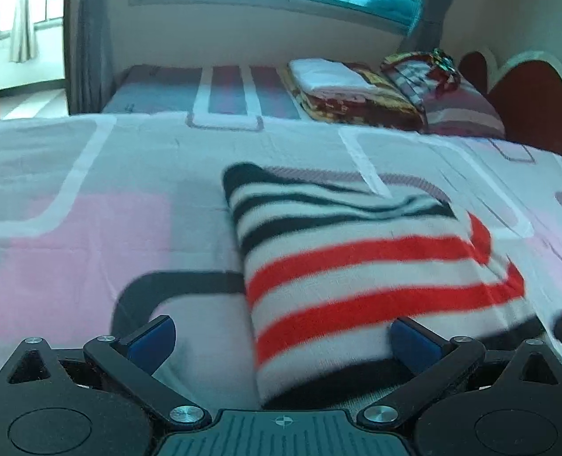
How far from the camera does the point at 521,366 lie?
2.66 inches

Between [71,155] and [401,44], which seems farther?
[401,44]

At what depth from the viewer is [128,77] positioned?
139.9 cm

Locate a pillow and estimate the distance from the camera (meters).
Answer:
(452, 101), 1.243 meters

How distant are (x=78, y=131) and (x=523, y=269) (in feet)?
1.85

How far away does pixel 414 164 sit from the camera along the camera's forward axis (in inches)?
16.90

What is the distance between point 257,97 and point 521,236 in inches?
48.12

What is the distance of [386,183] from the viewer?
375 mm

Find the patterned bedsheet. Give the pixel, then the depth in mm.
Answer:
(76,208), 256 mm

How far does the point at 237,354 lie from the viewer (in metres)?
0.19

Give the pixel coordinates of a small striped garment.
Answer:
(354, 261)

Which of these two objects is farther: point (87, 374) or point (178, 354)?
point (178, 354)

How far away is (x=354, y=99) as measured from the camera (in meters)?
1.19

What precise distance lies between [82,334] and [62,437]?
151 mm

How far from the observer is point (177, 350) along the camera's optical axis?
18.0 centimetres

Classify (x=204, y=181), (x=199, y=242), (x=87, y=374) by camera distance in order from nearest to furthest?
1. (x=87, y=374)
2. (x=199, y=242)
3. (x=204, y=181)

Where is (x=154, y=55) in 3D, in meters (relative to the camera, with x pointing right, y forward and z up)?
(-0.683, 1.525, 0.937)

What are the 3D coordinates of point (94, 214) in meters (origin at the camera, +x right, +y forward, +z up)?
(-0.161, 0.254, 0.013)

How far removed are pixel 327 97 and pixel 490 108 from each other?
82.5 cm

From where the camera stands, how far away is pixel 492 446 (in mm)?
43
